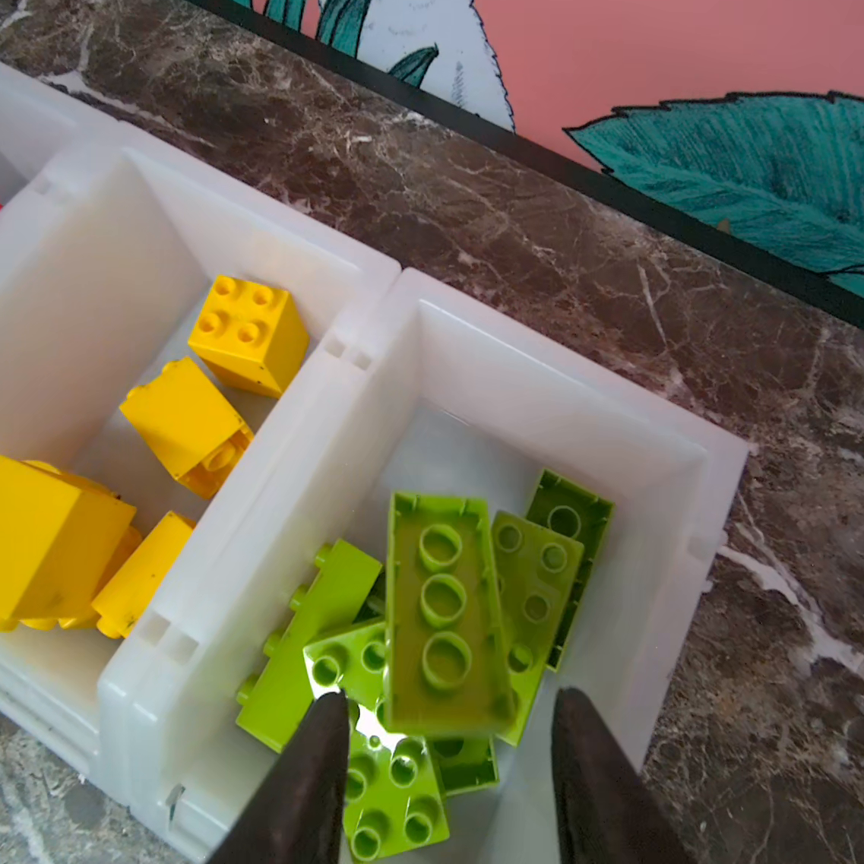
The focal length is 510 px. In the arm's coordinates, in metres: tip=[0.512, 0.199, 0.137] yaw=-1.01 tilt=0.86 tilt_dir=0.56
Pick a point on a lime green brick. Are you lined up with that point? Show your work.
Lime green brick: pixel (276, 697)
Going straight down, the gripper lands at: (439, 697)
Error right in the picture ~ -0.052 m
Error up in the picture ~ -0.003 m
Picture right, in the arm's axes = (cos(yaw), sin(yaw)) = (cos(-1.01), sin(-1.01)) = (0.532, -0.847)
Picture up, in the arm's axes = (-sin(yaw), cos(yaw)) = (0.847, 0.532)
Move = error right * picture right + error up * picture up = -0.052 * (0.532, -0.847) + (-0.003) * (0.847, 0.532) = (-0.030, 0.042) m
Goal = tip + move = (0.512, 0.199) + (-0.030, 0.042) = (0.482, 0.241) m
Distance to move = sqrt((-0.030)**2 + 0.042**2) = 0.052 m
Lined up (within 0.02 m)? 0.052 >= 0.02, so no
